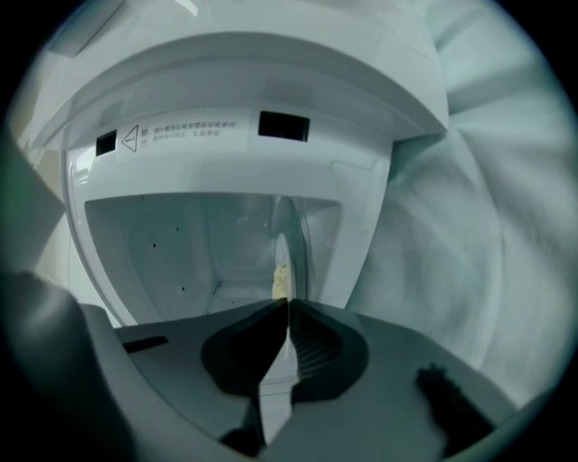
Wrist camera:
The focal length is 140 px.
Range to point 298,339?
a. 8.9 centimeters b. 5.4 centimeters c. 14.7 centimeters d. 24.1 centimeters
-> a
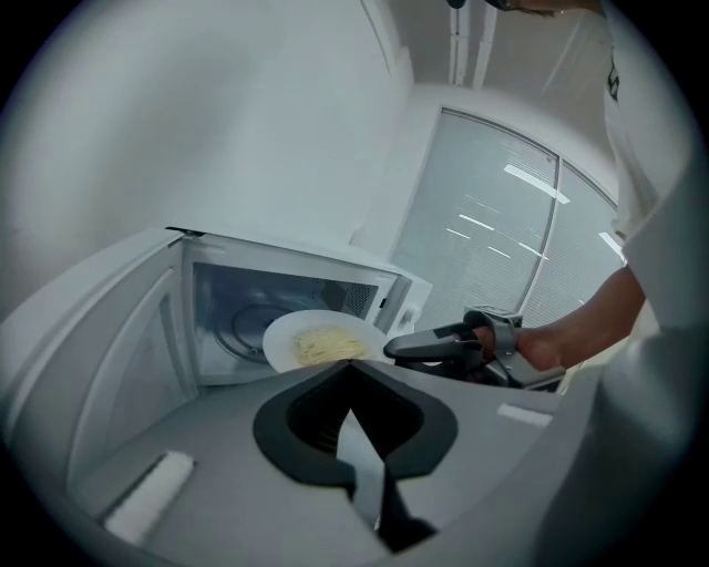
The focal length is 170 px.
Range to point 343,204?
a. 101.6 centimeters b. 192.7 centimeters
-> a
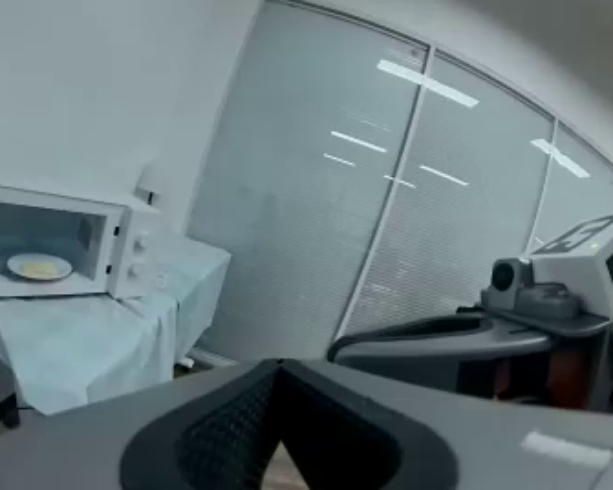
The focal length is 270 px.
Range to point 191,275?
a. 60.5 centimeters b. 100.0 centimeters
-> b
